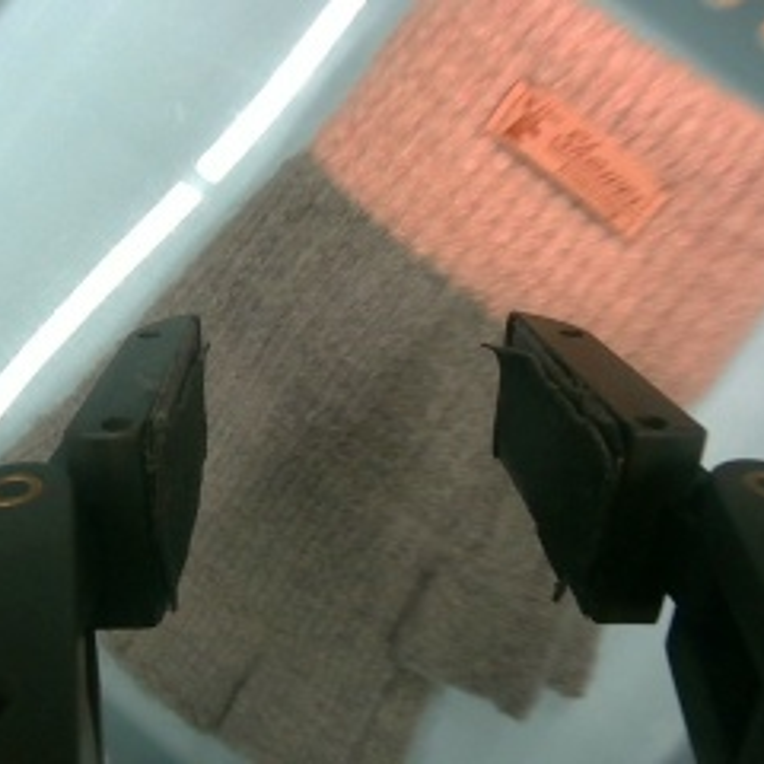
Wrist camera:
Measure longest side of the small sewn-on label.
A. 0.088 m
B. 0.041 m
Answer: B.
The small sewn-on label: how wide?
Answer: 0.014 m
